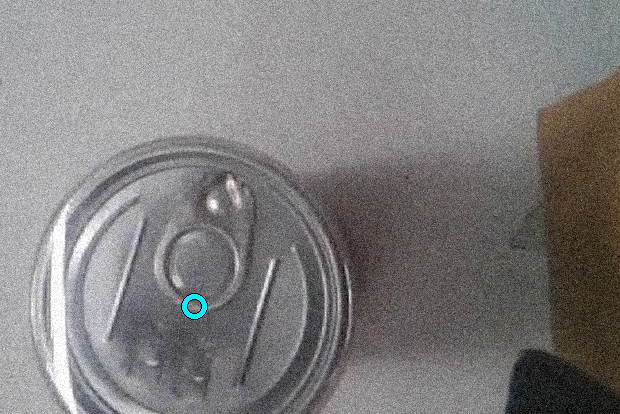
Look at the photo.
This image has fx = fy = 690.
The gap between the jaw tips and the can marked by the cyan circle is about 4.0 cm.
